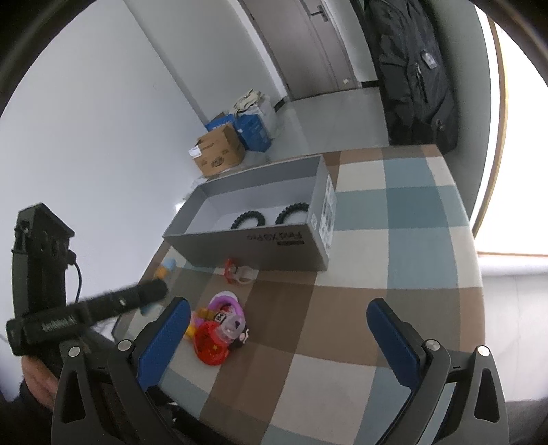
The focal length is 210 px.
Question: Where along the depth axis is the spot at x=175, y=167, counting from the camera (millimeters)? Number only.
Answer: 1086

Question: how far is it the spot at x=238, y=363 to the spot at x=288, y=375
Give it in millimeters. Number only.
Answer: 47

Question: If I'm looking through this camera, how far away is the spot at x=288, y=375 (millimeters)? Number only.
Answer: 137

